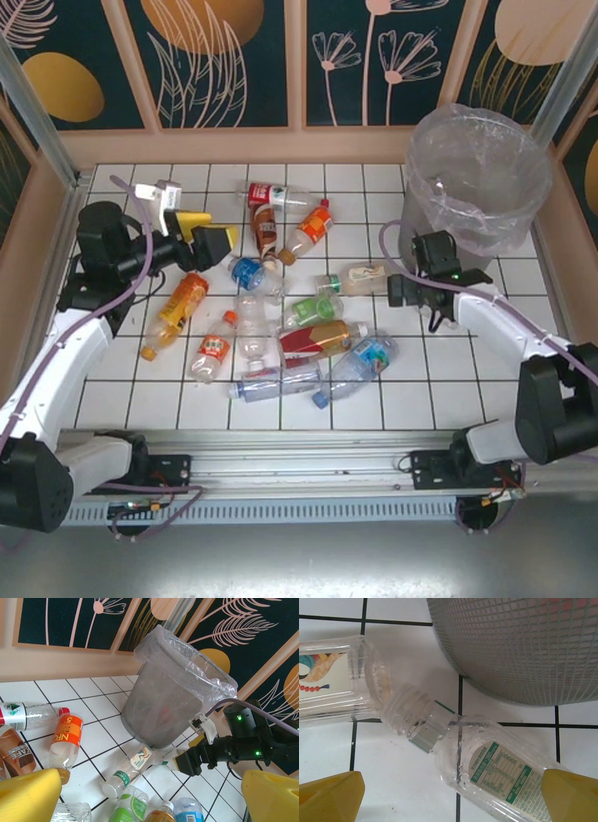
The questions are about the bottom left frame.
Is the orange-labelled bottle at (66,737) leftward or rightward of the gripper?
[A] right [B] left
B
How much approach distance remains between the fingertips and the orange-labelled bottle at (66,737)?
[A] 0.484m [B] 0.254m [C] 0.133m
B
Where does the brown-labelled bottle at (13,752) sit, left or right, with respect to the gripper?
[A] right [B] left
B
How far in the gripper's pointing direction does the brown-labelled bottle at (13,752) lie beyond the fingertips?
[A] 0.181m [B] 0.373m [C] 0.260m
A
